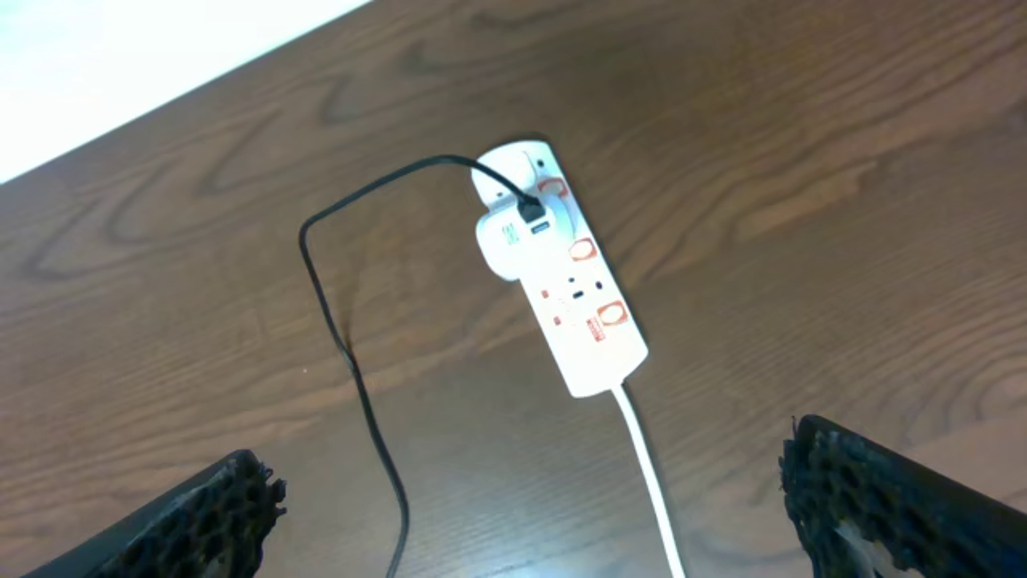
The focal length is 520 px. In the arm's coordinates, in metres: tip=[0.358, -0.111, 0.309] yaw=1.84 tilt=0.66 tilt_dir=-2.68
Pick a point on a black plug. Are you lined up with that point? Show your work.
Black plug: pixel (525, 204)
Spot straight below the gripper: (571, 418)
Error right in the image ~ -0.026 m
Error up in the image ~ 0.149 m
Image right, in the arm's axes = (cos(yaw), sin(yaw)) = (cos(1.84), sin(1.84)) = (-0.266, 0.964)
Image up, in the arm's axes = (-sin(yaw), cos(yaw)) = (-0.964, -0.266)
Move = error right * image right + error up * image up = -0.026 * (-0.266, 0.964) + 0.149 * (-0.964, -0.266) = (-0.137, -0.065) m
New position = tip + move = (0.358, -0.111) + (-0.137, -0.065) = (0.221, -0.176) m
Length of the move = sqrt((-0.137)**2 + (-0.065)**2) = 0.152 m
Lined up (within 0.02 m)? 0.152 >= 0.02, so no
